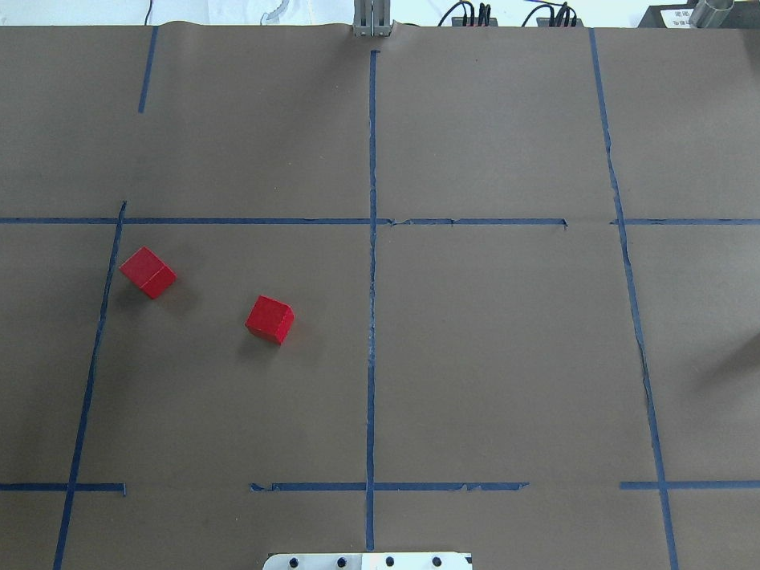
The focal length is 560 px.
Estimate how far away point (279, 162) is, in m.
0.936
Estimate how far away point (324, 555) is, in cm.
71.9
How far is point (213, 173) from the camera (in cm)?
93.0
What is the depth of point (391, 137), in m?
0.957
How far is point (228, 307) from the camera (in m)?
0.848
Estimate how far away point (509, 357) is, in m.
0.823
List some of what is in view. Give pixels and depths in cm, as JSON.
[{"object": "red block", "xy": [270, 319], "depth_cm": 78.8}, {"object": "white central pedestal column", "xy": [299, 564], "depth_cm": 71.0}, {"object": "red block far left side", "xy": [154, 277], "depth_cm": 80.7}, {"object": "aluminium frame post", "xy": [371, 18], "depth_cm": 98.9}]
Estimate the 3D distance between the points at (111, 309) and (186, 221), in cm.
17.6
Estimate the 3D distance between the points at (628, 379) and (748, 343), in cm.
19.3
